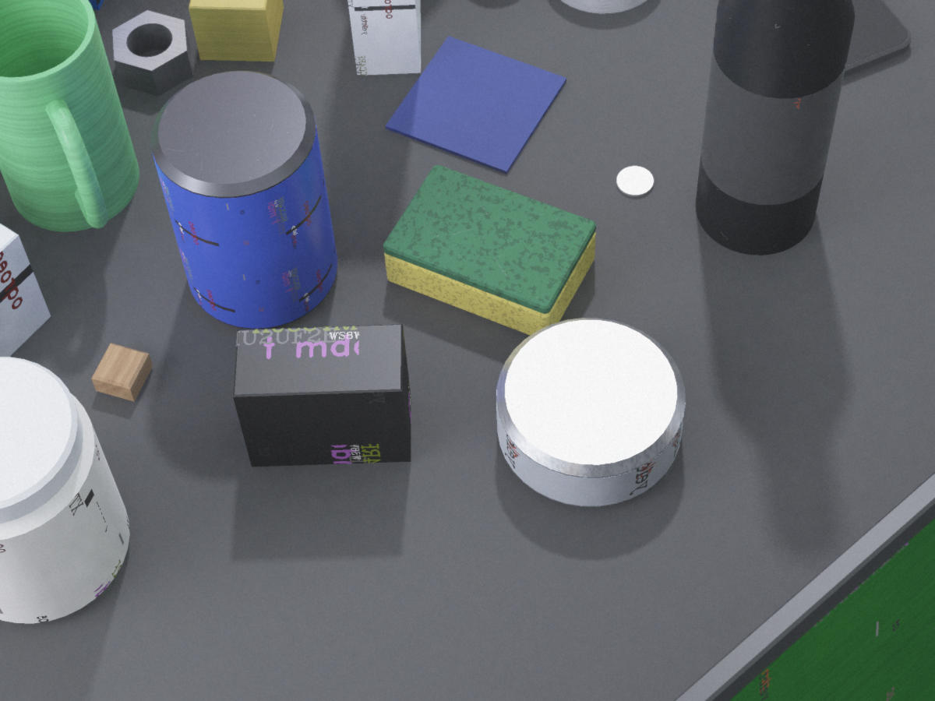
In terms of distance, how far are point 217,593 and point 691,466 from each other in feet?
0.73

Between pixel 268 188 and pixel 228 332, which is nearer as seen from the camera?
pixel 268 188

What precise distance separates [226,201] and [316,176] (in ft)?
0.16

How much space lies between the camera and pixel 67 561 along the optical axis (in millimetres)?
756

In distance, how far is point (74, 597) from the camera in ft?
2.55

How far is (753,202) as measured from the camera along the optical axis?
0.86 meters

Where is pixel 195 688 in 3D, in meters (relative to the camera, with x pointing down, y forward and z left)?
(0.145, 0.772, 0.116)

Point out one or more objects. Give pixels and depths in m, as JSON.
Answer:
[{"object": "block", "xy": [122, 371], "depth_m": 0.848}, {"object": "sponge", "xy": [490, 251], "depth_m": 0.860}]

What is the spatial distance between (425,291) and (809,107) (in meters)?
0.20

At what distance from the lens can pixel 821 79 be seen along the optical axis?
0.79m

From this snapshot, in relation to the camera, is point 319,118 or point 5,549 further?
point 319,118

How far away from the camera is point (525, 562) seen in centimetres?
80.0

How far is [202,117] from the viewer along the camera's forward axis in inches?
31.75

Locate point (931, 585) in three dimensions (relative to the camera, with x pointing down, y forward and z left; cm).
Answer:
(7.7, 58.7, -15.1)

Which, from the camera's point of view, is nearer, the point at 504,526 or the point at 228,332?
the point at 504,526

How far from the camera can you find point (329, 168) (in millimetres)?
930

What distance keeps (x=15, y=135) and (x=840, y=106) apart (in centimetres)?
41.9

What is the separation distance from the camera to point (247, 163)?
2.593 feet
